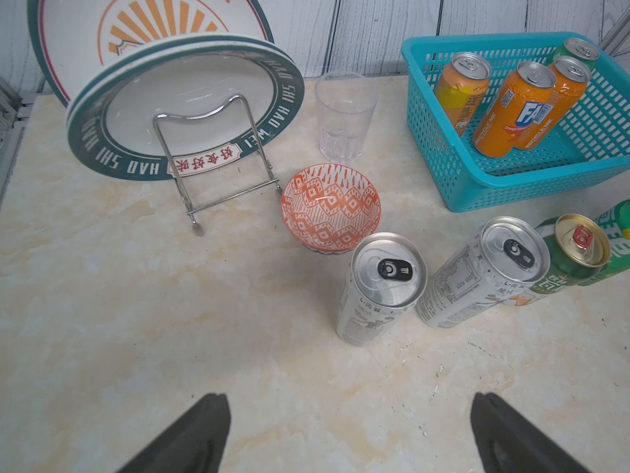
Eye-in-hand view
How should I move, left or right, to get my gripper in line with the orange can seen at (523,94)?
From what I can see, right.

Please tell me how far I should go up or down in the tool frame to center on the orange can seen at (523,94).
It's 103 mm up in the gripper's frame.

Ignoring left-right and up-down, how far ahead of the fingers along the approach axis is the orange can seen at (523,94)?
Still 333 mm.

